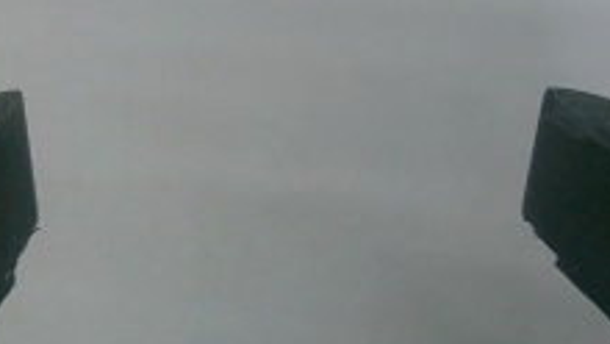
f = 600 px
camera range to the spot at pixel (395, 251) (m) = 0.137
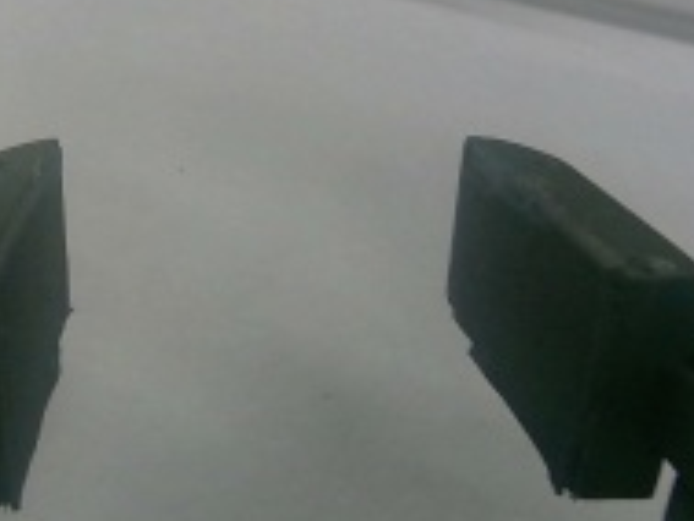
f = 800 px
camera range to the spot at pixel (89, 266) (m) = 0.132
